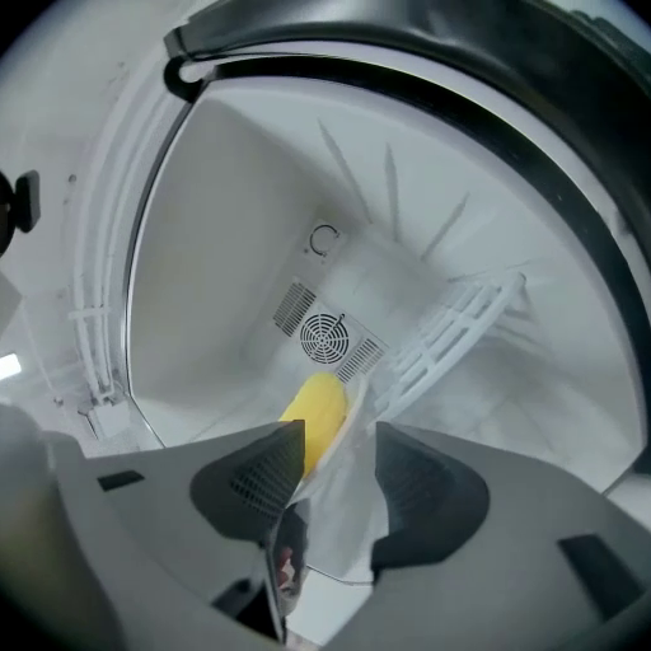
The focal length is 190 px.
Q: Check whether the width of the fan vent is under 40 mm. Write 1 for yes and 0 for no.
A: 0
